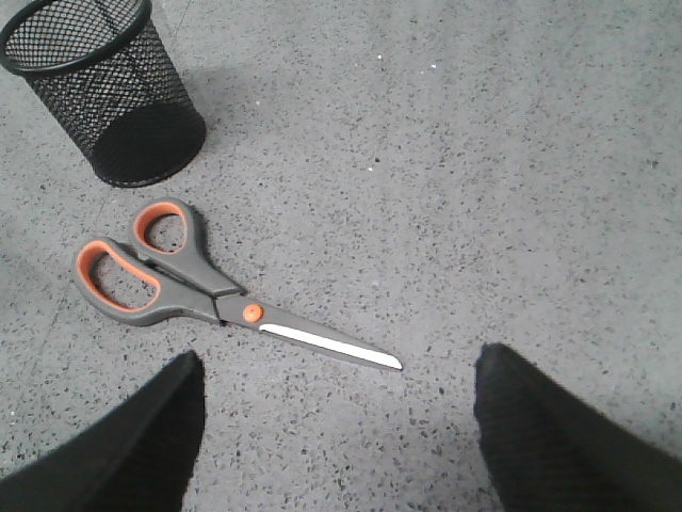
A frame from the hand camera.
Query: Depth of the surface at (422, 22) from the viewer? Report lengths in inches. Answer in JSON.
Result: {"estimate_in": 16.0}
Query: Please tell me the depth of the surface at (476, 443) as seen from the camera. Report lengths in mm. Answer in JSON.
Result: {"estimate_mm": 223}
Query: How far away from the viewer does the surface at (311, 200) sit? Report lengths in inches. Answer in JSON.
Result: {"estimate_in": 12.5}
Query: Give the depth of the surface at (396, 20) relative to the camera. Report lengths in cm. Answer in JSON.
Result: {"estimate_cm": 41.5}
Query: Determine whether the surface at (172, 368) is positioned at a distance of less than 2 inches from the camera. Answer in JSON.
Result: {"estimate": false}
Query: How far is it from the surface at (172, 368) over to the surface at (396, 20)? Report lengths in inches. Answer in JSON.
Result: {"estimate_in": 14.9}
